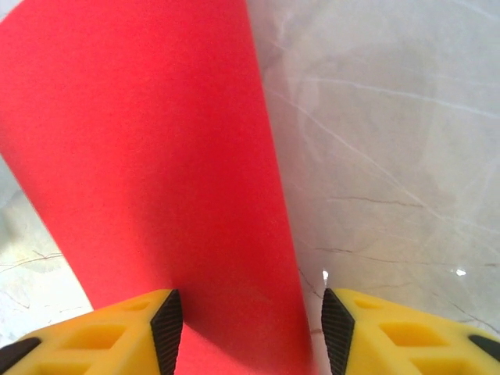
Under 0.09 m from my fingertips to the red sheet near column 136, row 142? Yep
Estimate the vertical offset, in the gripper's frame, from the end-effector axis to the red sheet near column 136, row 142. Up by 0.046 m
